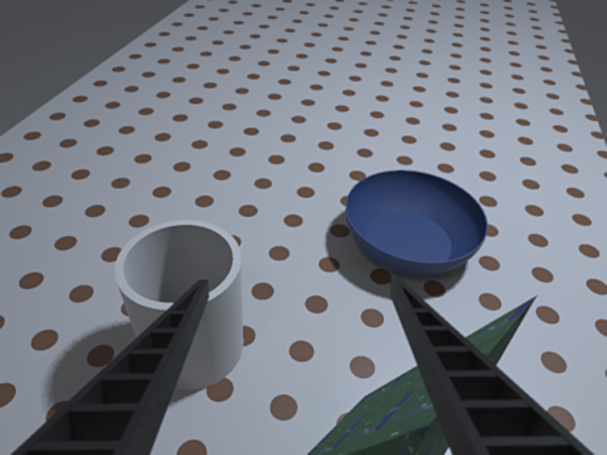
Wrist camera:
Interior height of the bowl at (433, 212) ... 3 centimeters
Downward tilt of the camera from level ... 43 degrees
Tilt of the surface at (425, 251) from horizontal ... 0 degrees
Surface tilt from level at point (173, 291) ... 89 degrees
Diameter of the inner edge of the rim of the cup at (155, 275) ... 7 centimeters
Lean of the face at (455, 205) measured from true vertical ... 28 degrees
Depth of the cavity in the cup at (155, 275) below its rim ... 9 centimeters
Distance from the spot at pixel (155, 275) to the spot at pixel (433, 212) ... 27 centimeters
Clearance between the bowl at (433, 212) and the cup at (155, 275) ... 11 centimeters
